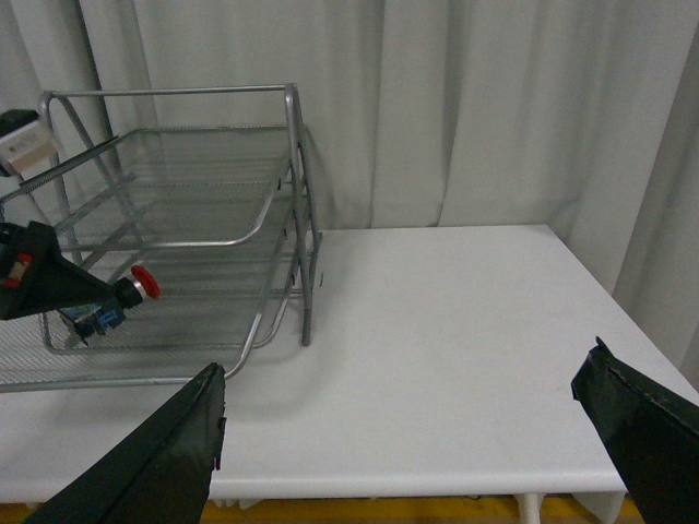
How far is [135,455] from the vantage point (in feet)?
0.23

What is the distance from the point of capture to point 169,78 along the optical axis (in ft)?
1.99

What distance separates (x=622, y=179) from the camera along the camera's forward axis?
622mm

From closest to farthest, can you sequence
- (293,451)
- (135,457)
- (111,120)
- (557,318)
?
(135,457) < (293,451) < (557,318) < (111,120)

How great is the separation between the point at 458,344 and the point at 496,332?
2.12 inches

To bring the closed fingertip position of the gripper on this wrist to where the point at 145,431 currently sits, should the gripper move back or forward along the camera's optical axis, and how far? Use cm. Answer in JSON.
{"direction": "back", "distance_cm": 2.4}

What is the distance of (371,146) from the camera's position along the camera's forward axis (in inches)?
26.44

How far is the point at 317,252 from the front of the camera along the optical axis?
67.8 cm

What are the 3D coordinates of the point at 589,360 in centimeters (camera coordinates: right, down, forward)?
(5.4, 2.1, 9.7)

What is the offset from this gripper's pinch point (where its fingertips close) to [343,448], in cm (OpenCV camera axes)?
(-1.4, 13.8, 28.5)

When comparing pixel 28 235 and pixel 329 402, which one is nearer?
pixel 28 235

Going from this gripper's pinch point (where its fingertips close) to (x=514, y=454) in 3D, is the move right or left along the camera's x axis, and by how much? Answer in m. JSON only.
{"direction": "right", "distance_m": 0.135}

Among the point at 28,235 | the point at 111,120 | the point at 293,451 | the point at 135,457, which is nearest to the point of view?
the point at 135,457

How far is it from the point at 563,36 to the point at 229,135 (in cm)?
48.2

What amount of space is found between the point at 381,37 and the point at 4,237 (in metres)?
0.50

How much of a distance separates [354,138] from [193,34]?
0.26m

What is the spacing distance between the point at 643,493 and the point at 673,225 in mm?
740

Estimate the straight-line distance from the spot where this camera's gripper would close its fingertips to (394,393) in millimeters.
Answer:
356

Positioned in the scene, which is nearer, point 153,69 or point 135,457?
point 135,457

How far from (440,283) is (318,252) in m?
0.20

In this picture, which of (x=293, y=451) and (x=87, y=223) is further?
(x=87, y=223)

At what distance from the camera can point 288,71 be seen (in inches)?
23.85

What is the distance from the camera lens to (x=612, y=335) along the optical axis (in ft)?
1.66

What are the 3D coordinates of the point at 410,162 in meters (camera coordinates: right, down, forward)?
(0.094, -0.165, 0.681)

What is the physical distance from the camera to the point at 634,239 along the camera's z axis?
2.322ft

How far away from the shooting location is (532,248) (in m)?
0.68

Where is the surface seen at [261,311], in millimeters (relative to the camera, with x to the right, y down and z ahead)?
(-74, 37, 363)
